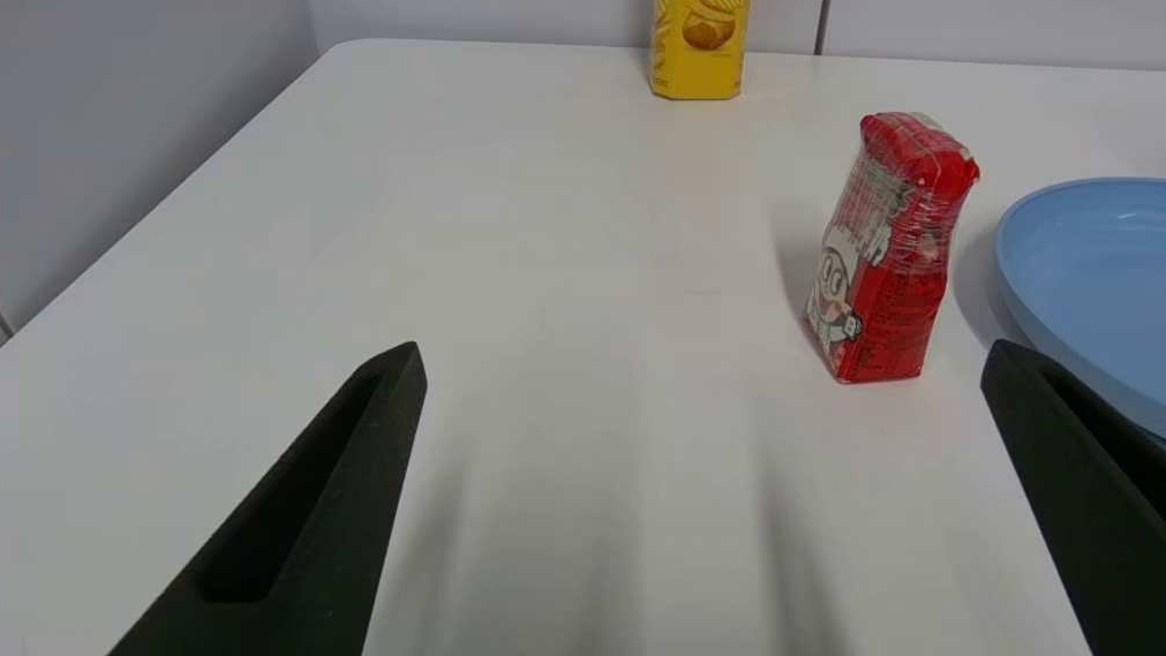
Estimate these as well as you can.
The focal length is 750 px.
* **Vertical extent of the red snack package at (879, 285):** 0.090 metres.
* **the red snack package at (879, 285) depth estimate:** 0.252 metres.
